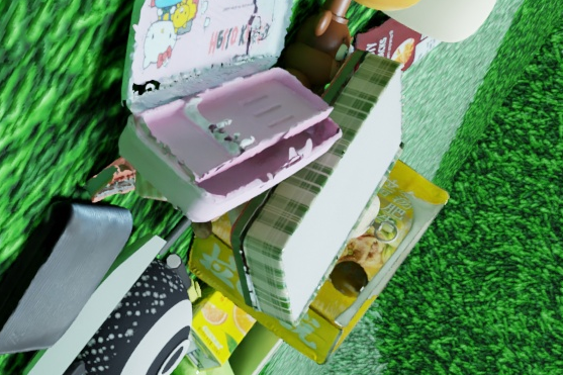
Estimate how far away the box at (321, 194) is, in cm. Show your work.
Edges: (387, 58), (245, 304)
Actual size ~ 22.1 cm
Size in pixels = sqrt((387 - 245)**2 + (304 - 58)**2) = 284 px
Focal length ~ 930 px
Distance from the camera = focal length * actual size / size in pixels = 930 * 22.1 / 284 = 72.4 cm
